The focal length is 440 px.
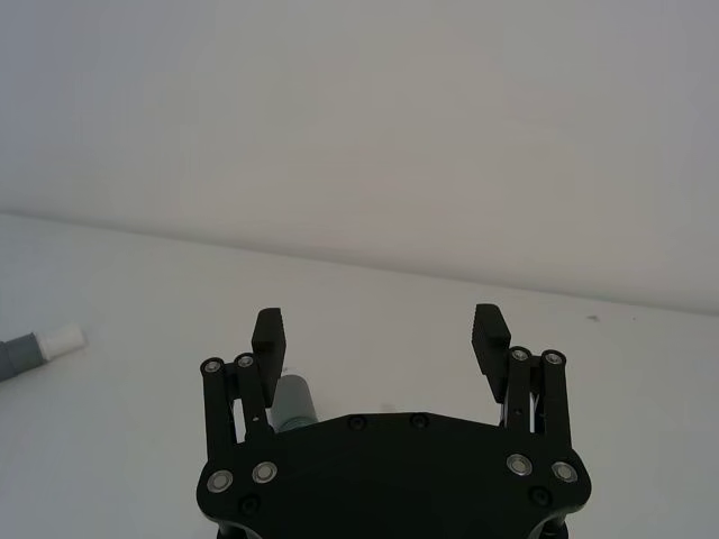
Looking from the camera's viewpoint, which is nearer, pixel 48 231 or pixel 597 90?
pixel 597 90

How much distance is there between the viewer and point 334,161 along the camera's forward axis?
42.3cm

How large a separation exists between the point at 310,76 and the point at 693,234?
36.5 cm

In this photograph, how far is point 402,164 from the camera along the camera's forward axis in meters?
0.410

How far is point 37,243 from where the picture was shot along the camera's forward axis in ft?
1.505

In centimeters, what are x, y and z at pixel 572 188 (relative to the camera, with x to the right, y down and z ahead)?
(18.6, -7.2, 38.7)

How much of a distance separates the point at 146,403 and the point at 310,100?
0.924 feet

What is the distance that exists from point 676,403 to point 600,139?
212mm

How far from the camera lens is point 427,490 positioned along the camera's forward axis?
0.317 ft

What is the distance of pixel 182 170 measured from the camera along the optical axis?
0.467 m

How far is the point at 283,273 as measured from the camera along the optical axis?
424 mm

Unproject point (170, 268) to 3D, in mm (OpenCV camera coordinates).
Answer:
(-185, -1, 424)

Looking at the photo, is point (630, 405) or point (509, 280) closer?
point (630, 405)

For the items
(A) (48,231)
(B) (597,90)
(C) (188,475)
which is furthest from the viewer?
(A) (48,231)

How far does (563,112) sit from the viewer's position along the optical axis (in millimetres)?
358

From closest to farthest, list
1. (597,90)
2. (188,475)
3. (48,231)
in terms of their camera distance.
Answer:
(188,475) → (597,90) → (48,231)

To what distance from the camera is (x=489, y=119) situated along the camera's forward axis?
37.3 centimetres

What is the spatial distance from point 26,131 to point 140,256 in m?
0.207

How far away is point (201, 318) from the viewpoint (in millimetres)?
364

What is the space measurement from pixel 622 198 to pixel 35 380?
1.581 feet

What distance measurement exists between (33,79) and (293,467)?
1.726ft

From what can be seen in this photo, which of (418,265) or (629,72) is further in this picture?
(418,265)

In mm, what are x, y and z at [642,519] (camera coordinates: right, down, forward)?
(155, 138, 241)
